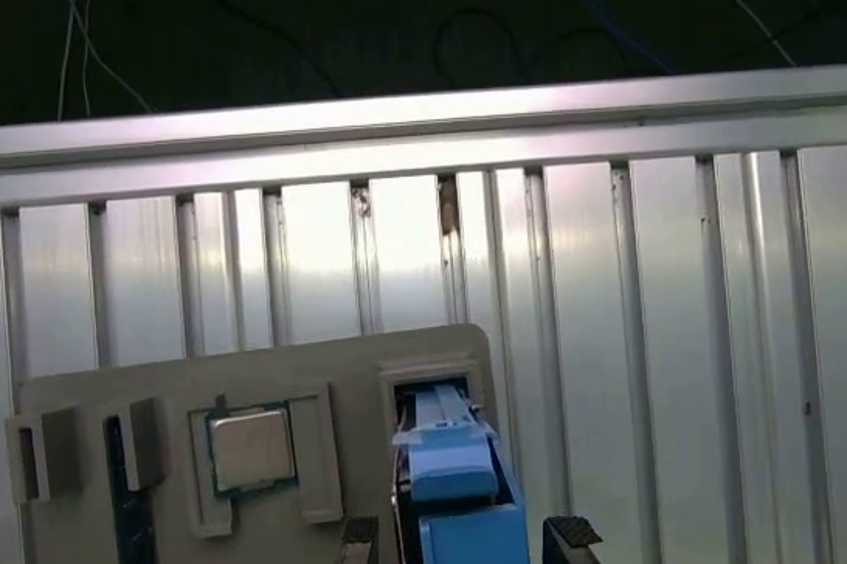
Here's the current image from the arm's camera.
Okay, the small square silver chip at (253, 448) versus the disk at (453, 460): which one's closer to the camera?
Closer: the disk
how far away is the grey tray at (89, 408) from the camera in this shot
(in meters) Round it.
Roughly 0.27 meters.
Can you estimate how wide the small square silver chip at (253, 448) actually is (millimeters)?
32 millimeters wide.
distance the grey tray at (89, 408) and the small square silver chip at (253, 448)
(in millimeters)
I get 76 millimeters.
